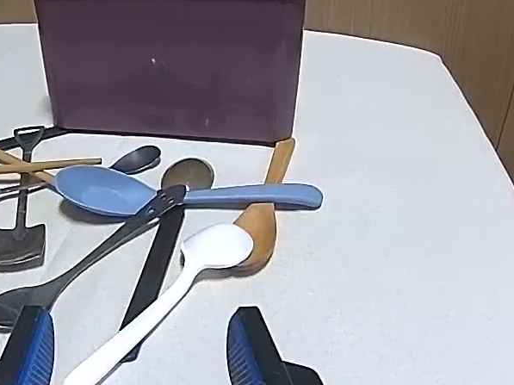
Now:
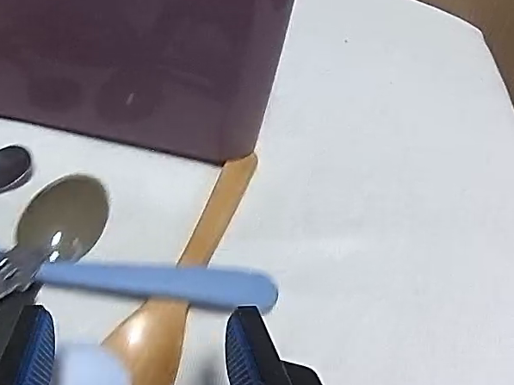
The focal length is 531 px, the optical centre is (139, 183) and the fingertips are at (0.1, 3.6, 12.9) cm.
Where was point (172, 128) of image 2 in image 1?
[241, 126]
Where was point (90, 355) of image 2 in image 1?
[226, 227]
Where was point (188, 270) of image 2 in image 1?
[271, 186]
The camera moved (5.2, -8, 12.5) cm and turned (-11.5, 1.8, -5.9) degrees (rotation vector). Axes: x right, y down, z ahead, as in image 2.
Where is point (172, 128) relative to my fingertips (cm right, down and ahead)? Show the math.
Match in image 1: (241, 126)
Lens distortion: small
Without the rotation = (241, 126) rotated by (11.5, -1.8, 5.9) degrees = (239, 26)
Disparity in y = 26 - 128 = -102 px
Pixels from centre = 26 - 183 = -157 px
Depth = (focal length × move down - pixels from centre × move ahead) / disparity = (531 × (-8) - (-157) × 12.5) / (-102) = (-4248 - (-1962.5)) / (-102) = -2285.5 / (-102) = 22.4 cm
Right of the camera = (x - centre x) × depth / focal length = (172 - 139) × 22.4 / 531 = 1.4 cm
Down from the camera = (y - centre y) × depth / focal length = (128 - 183) × 22.4 / 531 = -2.3 cm
Offset = (right, down, depth) - fingertips = (1.4, -2.3, 22.4) - (0.1, 3.6, 12.9) = (1.3, -5.9, 9.5) cm
Between the fingers? no
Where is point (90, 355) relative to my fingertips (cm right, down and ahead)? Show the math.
Match in image 1: (226, 227)
Lens distortion: small
Without the rotation = (226, 227) rotated by (11.5, -1.8, 5.9) degrees = (210, 128)
Disparity in y = 128 - 355 = -227 px
Pixels from centre = 128 - 183 = -55 px
Depth = (focal length × move down - pixels from centre × move ahead) / disparity = (531 × (-8) - (-55) × 12.5) / (-227) = (-4248 - (-687.5)) / (-227) = -3560.5 / (-227) = 15.7 cm
Right of the camera ≈ -1.5 cm
Down from the camera ≈ 5.3 cm
Offset = (right, down, depth) - fingertips = (-1.5, 5.3, 15.7) - (0.1, 3.6, 12.9) = (-1.6, 1.7, 2.8) cm
Between the fingers? no
